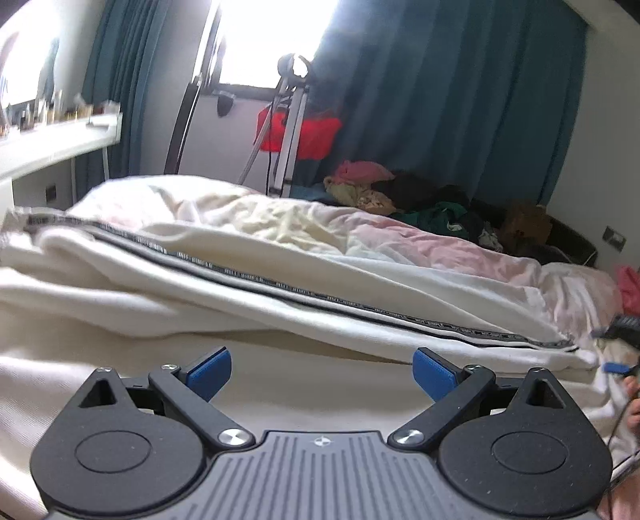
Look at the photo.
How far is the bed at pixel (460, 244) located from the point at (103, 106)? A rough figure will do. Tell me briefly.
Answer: Just about 190 cm.
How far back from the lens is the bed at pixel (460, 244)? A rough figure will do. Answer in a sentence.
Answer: That's 64 cm.
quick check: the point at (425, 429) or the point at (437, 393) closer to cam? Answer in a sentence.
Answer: It looks like the point at (425, 429) is nearer.
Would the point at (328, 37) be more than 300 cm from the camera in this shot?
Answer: No.
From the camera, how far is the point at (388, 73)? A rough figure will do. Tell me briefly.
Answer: 131 cm or so.
